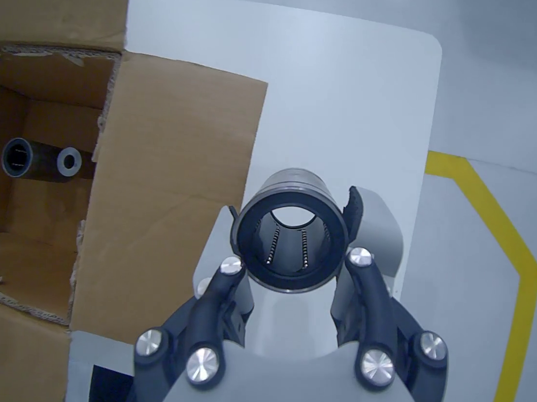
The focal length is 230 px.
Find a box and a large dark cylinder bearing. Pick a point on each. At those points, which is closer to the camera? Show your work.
Box: at (102, 254), depth ~ 17.7 cm
Large dark cylinder bearing: at (298, 256), depth ~ 11.9 cm
Depths: 11.9 < 17.7
Answer: large dark cylinder bearing
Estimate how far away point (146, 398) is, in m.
0.06
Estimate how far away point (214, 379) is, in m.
0.05
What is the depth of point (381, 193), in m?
0.33
